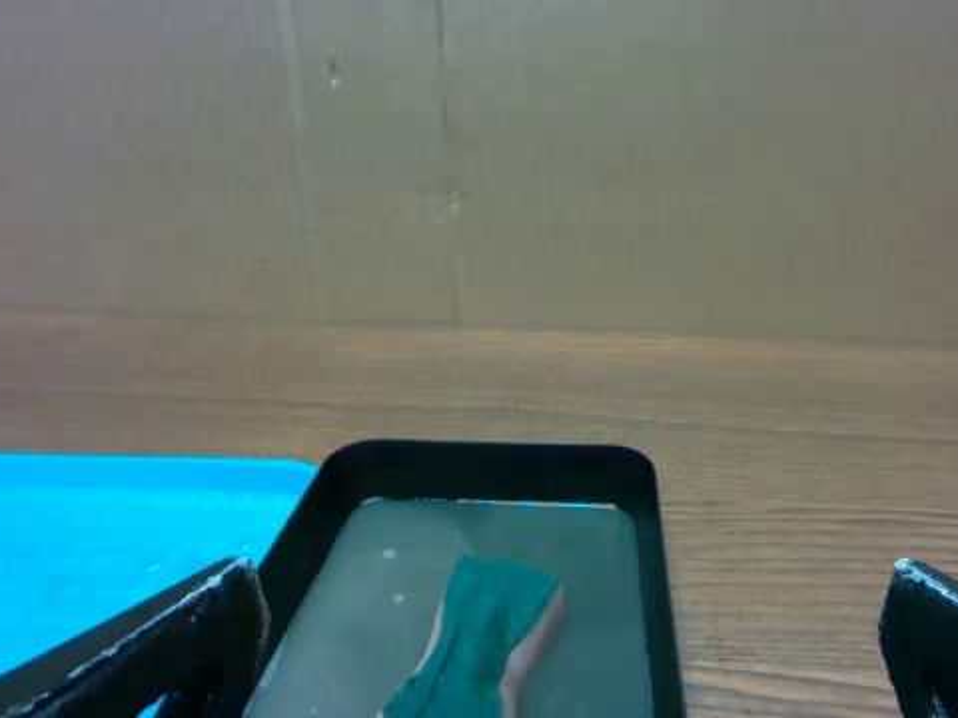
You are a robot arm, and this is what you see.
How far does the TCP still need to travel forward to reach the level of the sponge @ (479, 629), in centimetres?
Around 12.9 cm

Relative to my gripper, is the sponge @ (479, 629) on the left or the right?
Left

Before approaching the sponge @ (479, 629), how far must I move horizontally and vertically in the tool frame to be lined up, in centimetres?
Left by 3.9 cm, down by 14.8 cm

